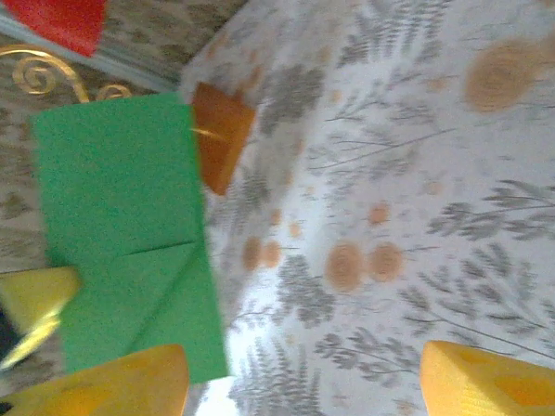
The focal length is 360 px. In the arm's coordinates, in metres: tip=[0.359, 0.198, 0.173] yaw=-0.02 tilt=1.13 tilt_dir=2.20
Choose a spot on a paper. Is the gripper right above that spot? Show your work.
Paper: pixel (122, 195)
Where the gripper would land: (544, 354)
Gap right in the image ≈ -0.151 m
Gap up in the image ≈ 0.098 m
Image right, in the arm's axes = (cos(yaw), sin(yaw)) = (cos(-0.02), sin(-0.02)) = (1.000, -0.020)
Image up, in the arm's axes = (-sin(yaw), cos(yaw)) = (0.020, 1.000)
Move = gap right * image right + gap up * image up = -0.151 * (1.000, -0.020) + 0.098 * (0.020, 1.000) = (-0.149, 0.101) m
Target = tip + move = (0.359, 0.198) + (-0.149, 0.101) = (0.210, 0.299) m
Distance to move = sqrt((-0.149)^2 + 0.101^2) = 0.180 m
Lined up (within 0.02 m)? 0.180 >= 0.02, so no
